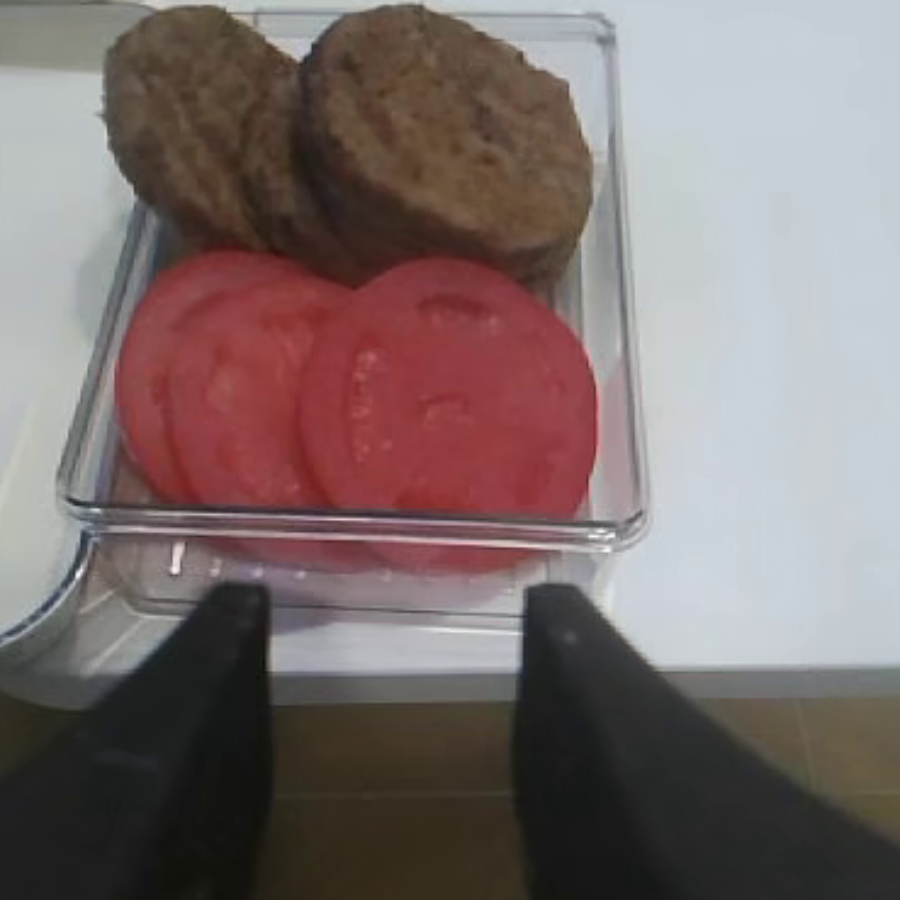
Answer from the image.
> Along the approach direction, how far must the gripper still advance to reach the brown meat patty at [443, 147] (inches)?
I'd say 9.0 inches.
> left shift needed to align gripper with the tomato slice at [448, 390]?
no
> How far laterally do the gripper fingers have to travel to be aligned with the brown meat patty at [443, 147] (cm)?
Just about 1.4 centimetres to the right.
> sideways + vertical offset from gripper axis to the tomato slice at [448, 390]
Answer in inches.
It's 0.6 inches to the right and 1.3 inches down in the gripper's frame.
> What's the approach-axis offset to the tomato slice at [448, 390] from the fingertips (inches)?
Approx. 7.1 inches.
